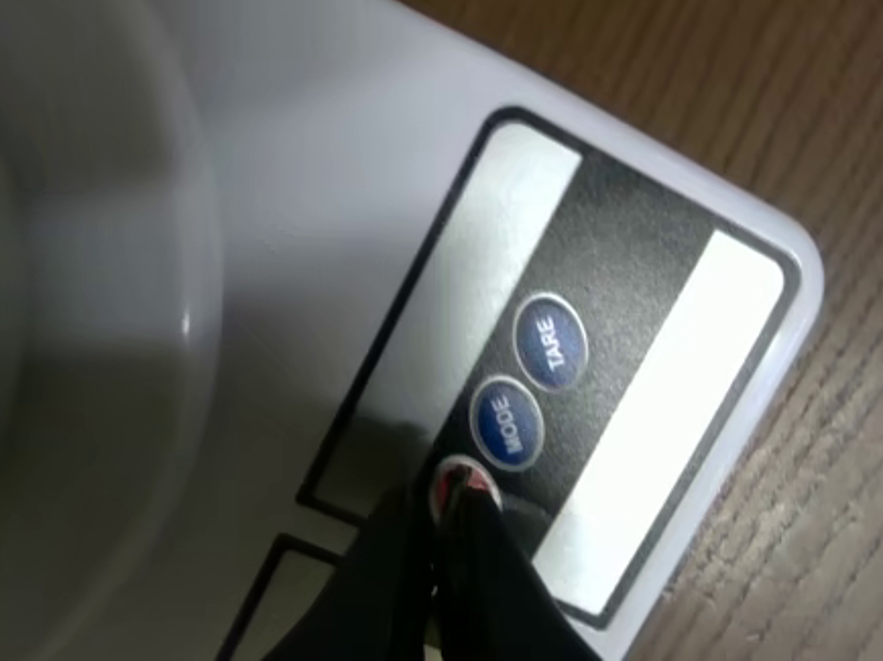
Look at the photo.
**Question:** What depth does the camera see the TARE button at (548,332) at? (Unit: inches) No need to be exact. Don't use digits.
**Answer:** four inches

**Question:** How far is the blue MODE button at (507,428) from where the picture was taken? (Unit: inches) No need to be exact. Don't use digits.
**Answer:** four inches

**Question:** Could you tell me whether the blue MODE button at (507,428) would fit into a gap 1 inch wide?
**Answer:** yes

